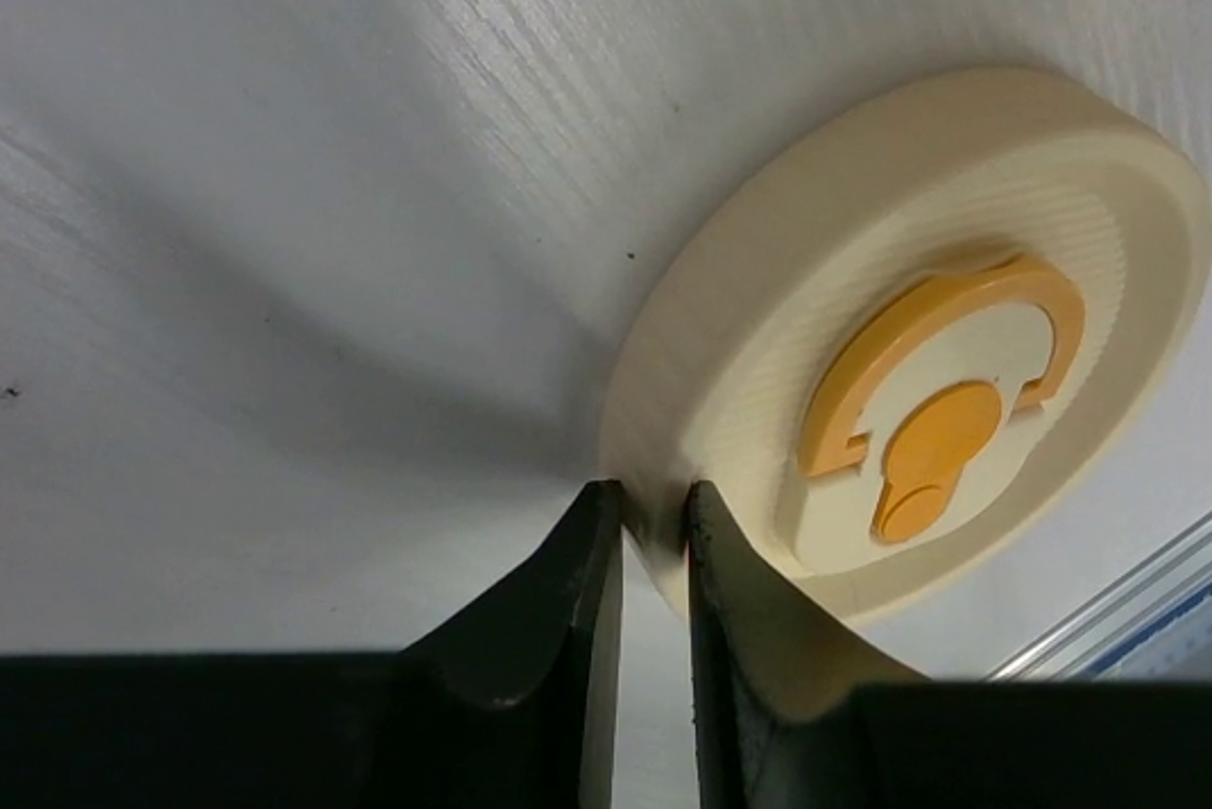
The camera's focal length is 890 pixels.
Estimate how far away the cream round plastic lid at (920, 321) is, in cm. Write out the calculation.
Actual size ≈ 10.0 cm
Edge pixels: (653, 574), (1134, 120)
Apparent size = √((1134 - 653)² + (574 - 120)²) = 661 px
Depth = focal length × actual size / apparent size = 890 × 10.0 / 661 = 13.5 cm
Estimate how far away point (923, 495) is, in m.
0.166
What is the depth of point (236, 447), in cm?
11.9
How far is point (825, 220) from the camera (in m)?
0.118
